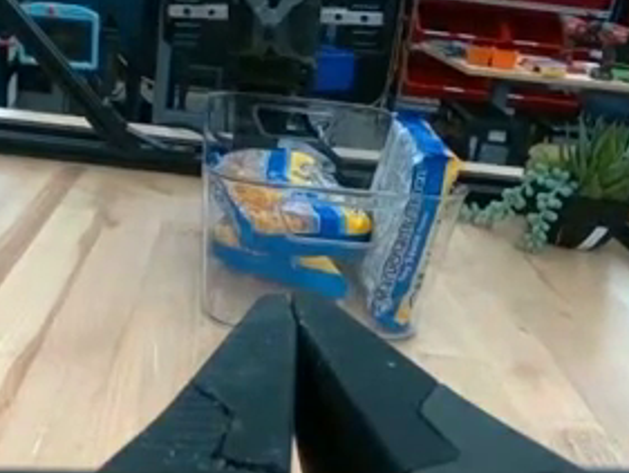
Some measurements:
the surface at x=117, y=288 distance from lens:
0.49 meters
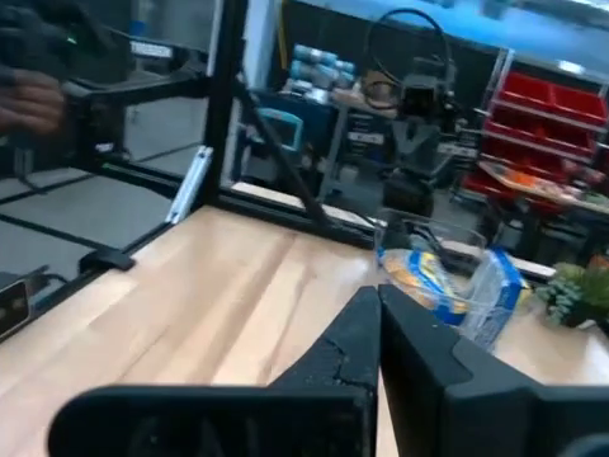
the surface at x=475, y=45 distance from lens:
3.68 meters
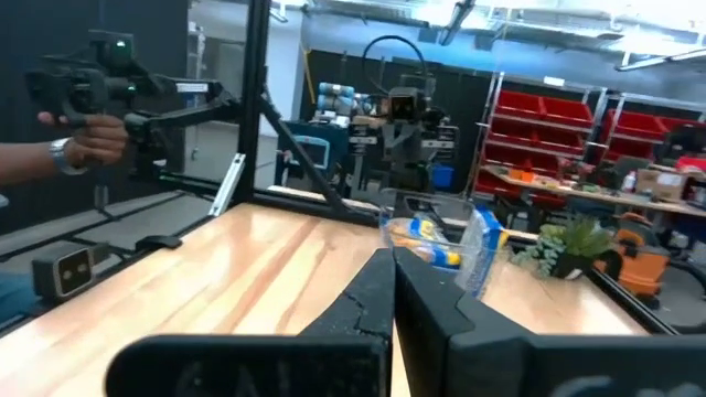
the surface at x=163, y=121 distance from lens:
0.78 meters
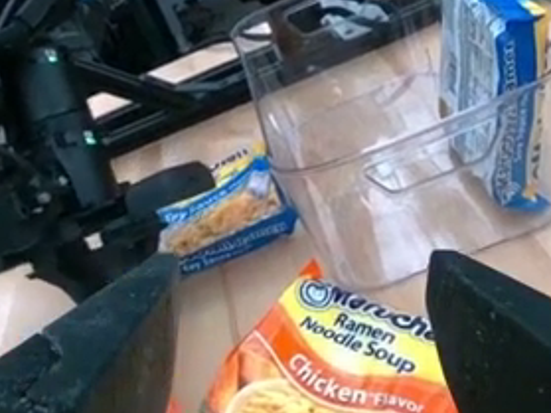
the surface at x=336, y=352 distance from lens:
0.33 meters
